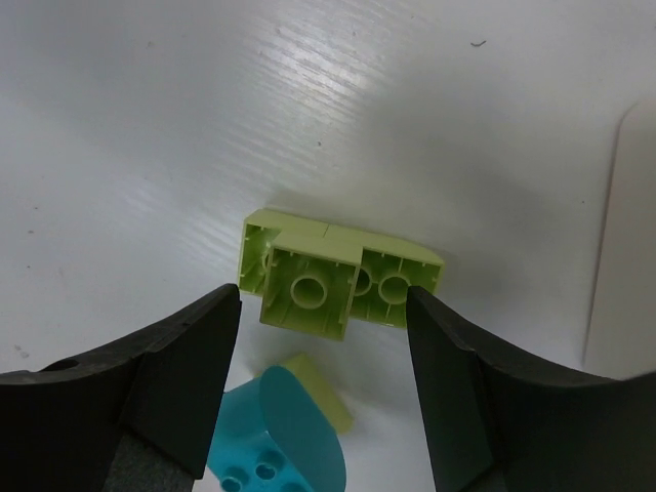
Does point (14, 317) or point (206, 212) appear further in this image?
point (14, 317)

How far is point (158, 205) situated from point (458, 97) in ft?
0.448

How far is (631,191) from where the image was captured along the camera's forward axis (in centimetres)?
15.6

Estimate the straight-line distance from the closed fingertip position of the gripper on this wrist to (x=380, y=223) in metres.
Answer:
0.044

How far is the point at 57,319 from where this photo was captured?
20.8 centimetres

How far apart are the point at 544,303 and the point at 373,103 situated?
114 mm

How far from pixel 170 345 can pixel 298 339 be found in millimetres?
110

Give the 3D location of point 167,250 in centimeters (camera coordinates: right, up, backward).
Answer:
(-8.0, -0.4, -18.8)

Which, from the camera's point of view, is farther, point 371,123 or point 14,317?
point 14,317

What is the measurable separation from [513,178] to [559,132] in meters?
0.024

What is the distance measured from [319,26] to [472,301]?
0.429 ft

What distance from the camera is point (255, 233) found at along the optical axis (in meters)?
0.159

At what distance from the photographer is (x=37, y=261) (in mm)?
198

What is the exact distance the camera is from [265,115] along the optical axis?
0.164 meters

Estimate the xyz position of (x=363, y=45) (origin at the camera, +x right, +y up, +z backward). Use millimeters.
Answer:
(10, 75, -153)

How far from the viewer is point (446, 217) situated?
169 mm

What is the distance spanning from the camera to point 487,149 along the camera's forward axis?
0.523 ft

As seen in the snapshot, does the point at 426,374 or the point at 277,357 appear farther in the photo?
the point at 277,357

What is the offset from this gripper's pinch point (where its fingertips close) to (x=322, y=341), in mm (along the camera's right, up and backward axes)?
(-1, -29, -45)

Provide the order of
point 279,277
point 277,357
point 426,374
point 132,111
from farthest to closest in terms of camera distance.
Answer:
point 277,357 > point 132,111 > point 279,277 > point 426,374

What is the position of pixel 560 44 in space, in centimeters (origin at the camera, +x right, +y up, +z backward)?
(8.2, 7.3, -14.5)

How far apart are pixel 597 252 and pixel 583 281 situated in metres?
0.013

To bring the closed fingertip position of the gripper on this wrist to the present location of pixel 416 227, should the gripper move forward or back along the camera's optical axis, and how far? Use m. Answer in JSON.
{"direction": "forward", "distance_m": 0.023}

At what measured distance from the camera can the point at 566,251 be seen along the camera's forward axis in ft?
0.552

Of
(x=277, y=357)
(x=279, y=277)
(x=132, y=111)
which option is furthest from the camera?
(x=277, y=357)

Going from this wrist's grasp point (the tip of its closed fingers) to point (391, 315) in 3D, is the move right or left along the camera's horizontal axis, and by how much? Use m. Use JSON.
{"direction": "right", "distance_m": 0.028}

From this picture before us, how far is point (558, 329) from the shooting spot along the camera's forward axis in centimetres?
17.9
